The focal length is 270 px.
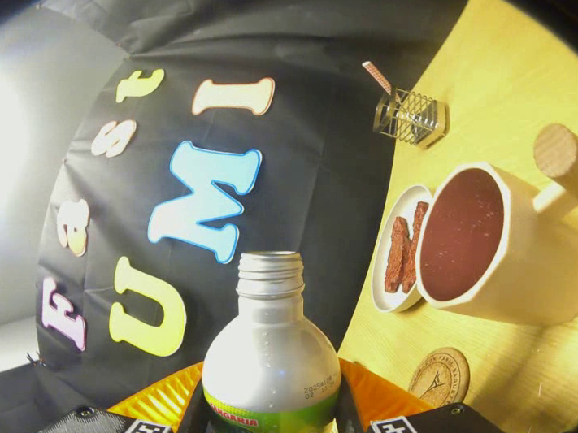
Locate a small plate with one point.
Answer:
(391, 231)

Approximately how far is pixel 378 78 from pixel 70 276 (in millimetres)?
1130

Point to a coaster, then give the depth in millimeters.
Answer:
(440, 377), 156 millimeters

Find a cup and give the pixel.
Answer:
(525, 251)

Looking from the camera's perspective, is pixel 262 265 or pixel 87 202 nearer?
pixel 262 265

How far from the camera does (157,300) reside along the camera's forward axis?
0.657m

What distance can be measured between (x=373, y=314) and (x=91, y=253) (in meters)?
0.868

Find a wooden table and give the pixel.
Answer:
[525,57]

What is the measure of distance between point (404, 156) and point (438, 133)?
0.211m

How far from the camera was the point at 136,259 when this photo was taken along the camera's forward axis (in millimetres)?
684

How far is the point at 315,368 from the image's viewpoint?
88 mm

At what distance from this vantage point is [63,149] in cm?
82.8

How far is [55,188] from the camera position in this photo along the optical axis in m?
0.795

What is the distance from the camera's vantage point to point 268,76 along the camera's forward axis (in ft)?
2.408

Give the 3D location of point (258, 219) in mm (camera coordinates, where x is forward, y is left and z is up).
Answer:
(658, 74, -8)

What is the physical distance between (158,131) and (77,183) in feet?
1.341

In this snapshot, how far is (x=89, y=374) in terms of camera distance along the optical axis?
0.642 metres

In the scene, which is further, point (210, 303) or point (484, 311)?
point (210, 303)

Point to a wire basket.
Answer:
(410, 118)

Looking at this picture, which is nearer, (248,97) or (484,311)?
(484,311)

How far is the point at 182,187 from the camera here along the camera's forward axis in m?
0.700

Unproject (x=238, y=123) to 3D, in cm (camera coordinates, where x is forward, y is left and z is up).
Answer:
(71.4, 13.8, 30.8)
